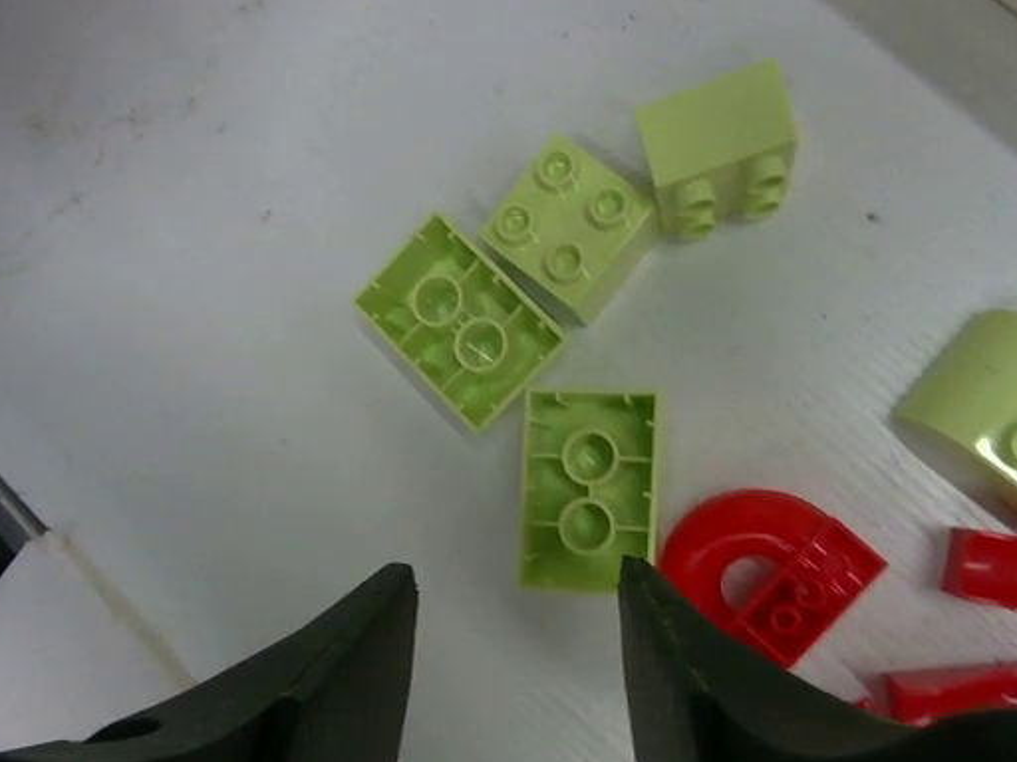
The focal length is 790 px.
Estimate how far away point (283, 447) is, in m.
0.220
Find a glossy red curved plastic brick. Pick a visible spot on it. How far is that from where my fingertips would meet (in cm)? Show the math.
Where the fingertips would meet: at (516, 577), depth ≈ 14.9 cm
Glossy red curved plastic brick: at (825, 564), depth ≈ 17.2 cm
Ahead = object depth - fingertip depth = 17.2 - 14.9 = 2.3 cm
Right of the fingertips ≈ 6.7 cm
Down from the fingertips ≈ 0.0 cm
Distance = √(ahead² + right² + down²) = √(2.3² + 6.7² + 0.0²) = 7.1 cm
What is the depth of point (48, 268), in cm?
23.8
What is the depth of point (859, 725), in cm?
7.0
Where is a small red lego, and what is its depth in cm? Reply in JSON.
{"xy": [926, 697], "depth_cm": 17.0}
